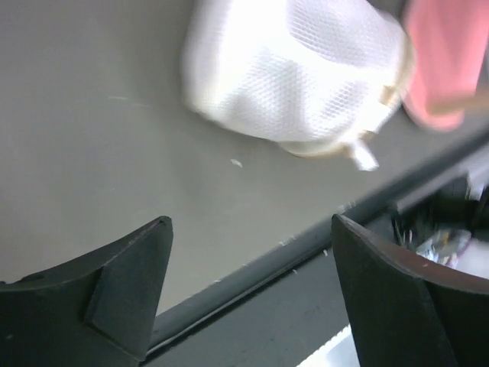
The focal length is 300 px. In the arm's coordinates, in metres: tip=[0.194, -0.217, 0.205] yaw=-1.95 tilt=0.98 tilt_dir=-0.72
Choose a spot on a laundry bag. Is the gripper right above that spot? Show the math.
Laundry bag: pixel (306, 76)
Spot straight below the gripper: (175, 206)
Offset right in the image ≈ 0.074 m
Offset up in the image ≈ 0.105 m
Image right, in the arm's axes = (cos(yaw), sin(yaw)) = (cos(-1.95), sin(-1.95)) = (-0.370, -0.929)
Image up, in the arm's axes = (-sin(yaw), cos(yaw)) = (0.929, -0.370)
Move = offset right × image right + offset up × image up = 0.074 × (-0.370, -0.929) + 0.105 × (0.929, -0.370) = (0.070, -0.108) m
New position = tip + move = (0.194, -0.217) + (0.070, -0.108) = (0.264, -0.325) m
Distance to move = √(0.070² + (-0.108)²) = 0.129 m
Lined up (within 0.02 m)? 0.129 ≥ 0.02, so no
